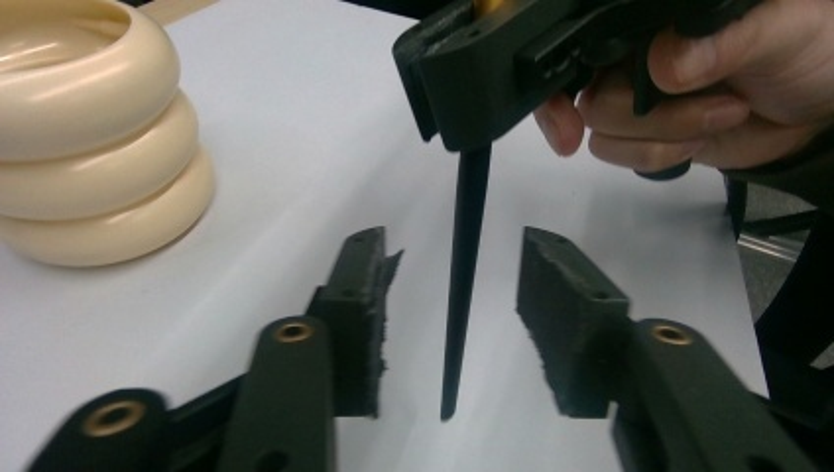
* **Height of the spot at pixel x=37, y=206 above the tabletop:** 1.8 inches
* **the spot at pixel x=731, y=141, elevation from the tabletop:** 3.5 inches
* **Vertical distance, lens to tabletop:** 7.2 inches
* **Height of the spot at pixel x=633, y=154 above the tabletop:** 3.4 inches
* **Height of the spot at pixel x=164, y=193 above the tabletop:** 1.3 inches
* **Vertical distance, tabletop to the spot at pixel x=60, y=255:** 0.6 inches
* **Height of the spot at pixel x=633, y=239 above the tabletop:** 0.0 inches
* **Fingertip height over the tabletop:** 3.8 inches
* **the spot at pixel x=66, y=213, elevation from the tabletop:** 1.6 inches
